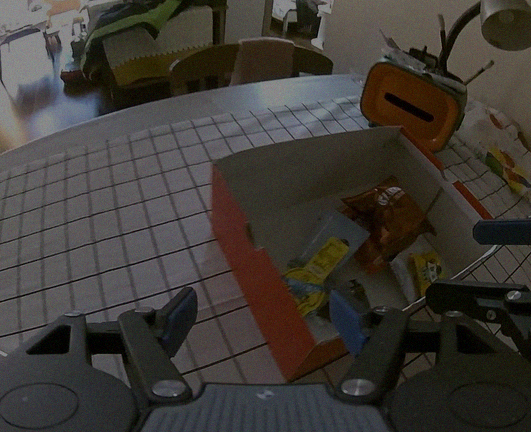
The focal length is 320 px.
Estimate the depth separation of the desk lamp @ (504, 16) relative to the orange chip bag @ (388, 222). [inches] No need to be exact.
approx. 2 in
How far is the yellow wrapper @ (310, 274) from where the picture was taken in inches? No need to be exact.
approx. 13 in
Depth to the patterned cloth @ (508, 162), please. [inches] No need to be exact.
approx. 23 in
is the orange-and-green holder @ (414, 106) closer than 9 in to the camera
no
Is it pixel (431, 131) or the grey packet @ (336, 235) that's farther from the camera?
pixel (431, 131)
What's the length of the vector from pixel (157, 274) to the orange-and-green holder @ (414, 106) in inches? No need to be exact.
approx. 20 in
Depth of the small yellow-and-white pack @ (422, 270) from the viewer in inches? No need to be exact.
approx. 13 in
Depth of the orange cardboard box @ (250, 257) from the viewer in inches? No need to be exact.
approx. 11 in
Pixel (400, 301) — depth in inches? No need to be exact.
approx. 14 in
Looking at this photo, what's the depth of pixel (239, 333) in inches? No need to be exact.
approx. 13 in
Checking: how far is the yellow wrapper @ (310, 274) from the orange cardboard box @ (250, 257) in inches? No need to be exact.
approx. 3 in
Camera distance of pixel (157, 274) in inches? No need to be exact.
approx. 14 in
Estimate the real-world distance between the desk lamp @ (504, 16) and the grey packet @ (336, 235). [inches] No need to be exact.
approx. 22 in
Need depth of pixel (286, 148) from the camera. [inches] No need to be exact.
approx. 14 in
